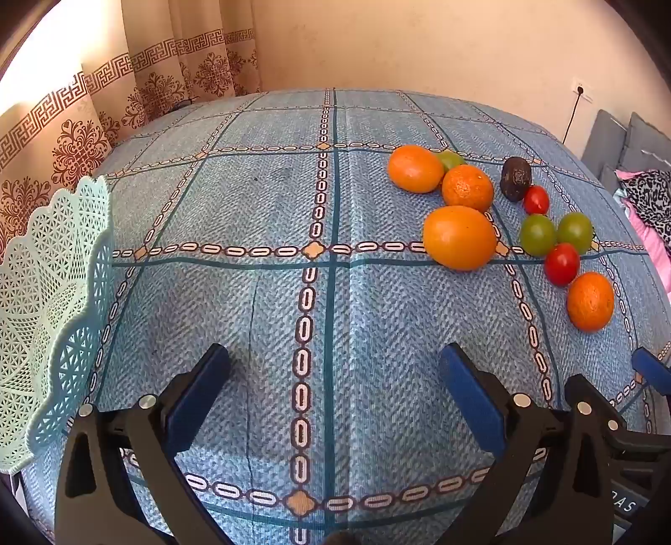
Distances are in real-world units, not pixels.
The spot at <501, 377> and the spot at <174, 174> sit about 11.9 inches from each other.
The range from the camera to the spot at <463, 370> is 3.3 inches.
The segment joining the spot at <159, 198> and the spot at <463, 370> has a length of 9.9 inches.
